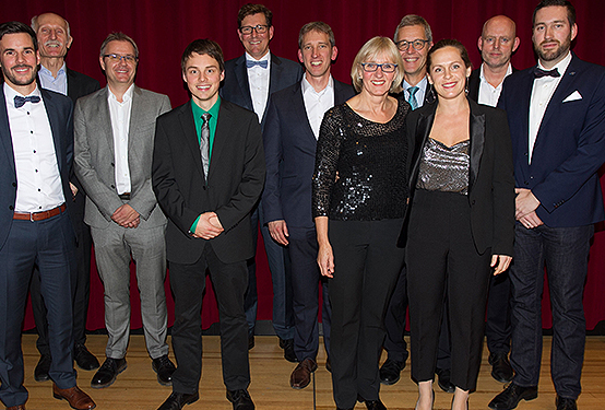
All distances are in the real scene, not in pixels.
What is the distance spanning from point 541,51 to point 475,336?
164cm

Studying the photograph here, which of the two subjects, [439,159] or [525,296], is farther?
[525,296]

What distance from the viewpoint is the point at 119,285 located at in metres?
3.29

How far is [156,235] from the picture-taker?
3234 millimetres

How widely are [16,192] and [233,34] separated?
200 centimetres

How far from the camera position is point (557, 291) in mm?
2946

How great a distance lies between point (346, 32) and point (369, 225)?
6.36ft

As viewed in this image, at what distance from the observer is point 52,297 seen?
2.89 meters

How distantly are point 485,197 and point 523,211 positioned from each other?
1.75 feet

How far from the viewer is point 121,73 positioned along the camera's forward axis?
315 centimetres

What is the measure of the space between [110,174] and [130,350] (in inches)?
57.9

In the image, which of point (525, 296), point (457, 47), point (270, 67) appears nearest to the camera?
point (457, 47)

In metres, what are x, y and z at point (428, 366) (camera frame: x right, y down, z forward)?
(0.68, 0.87, 2.73)

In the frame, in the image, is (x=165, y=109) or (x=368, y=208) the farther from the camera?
(x=165, y=109)

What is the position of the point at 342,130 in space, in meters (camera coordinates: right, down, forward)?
(0.20, -0.37, 2.56)

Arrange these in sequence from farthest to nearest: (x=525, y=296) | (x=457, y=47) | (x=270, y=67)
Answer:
(x=270, y=67), (x=525, y=296), (x=457, y=47)

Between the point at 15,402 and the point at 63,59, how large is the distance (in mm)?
2290

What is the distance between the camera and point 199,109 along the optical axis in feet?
9.22

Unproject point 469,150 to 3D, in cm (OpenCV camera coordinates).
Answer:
(82, -27, 251)

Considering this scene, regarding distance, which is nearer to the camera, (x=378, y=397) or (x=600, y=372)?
(x=378, y=397)

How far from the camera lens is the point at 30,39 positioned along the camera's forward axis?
8.90ft

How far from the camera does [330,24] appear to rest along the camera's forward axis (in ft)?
12.8

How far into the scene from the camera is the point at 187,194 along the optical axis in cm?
278
